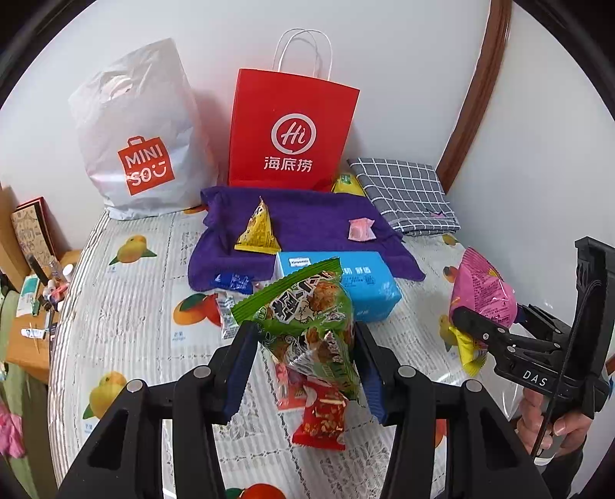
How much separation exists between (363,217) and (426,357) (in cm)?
31.3

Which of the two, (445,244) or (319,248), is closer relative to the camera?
(319,248)

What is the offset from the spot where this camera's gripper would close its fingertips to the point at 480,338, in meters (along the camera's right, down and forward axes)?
(0.136, 0.020, 0.006)

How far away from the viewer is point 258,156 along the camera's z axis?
405 millimetres

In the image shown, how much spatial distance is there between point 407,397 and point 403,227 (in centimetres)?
47.5

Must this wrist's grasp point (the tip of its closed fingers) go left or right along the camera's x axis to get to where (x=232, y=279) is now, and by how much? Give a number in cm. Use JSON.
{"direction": "left", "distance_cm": 8.3}

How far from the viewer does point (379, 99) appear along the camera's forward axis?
46.5 cm

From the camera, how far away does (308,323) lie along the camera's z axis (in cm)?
10.3

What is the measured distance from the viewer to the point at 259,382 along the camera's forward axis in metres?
0.230

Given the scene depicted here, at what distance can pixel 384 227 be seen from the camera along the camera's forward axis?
1.486 feet

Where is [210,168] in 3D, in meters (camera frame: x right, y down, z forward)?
(-0.173, -0.184, 0.390)

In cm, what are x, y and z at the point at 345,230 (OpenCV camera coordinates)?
(8.4, -7.1, 45.9)

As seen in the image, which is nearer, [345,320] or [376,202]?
[345,320]

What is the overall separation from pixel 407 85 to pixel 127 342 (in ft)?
2.565

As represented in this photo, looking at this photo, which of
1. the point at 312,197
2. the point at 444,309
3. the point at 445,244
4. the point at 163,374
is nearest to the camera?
the point at 163,374

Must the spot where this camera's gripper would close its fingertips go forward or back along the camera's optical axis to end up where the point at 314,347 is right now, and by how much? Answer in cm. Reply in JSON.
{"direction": "back", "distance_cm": 4.2}

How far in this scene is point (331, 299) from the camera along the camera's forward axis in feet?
0.347

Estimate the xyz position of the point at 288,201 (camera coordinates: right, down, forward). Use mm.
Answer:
(-29, -134, 472)

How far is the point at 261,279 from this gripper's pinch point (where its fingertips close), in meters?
0.204

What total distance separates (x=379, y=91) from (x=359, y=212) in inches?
13.00

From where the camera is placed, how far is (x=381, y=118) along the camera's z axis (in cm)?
50.8

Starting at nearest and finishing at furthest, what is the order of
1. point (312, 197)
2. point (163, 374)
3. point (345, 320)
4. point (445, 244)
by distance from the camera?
point (345, 320)
point (163, 374)
point (312, 197)
point (445, 244)

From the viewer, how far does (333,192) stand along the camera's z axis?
52.7cm

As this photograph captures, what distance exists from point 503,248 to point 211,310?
77.7 cm

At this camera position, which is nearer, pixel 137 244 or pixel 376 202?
pixel 137 244

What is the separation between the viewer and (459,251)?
1.746ft

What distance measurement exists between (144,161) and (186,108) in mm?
113
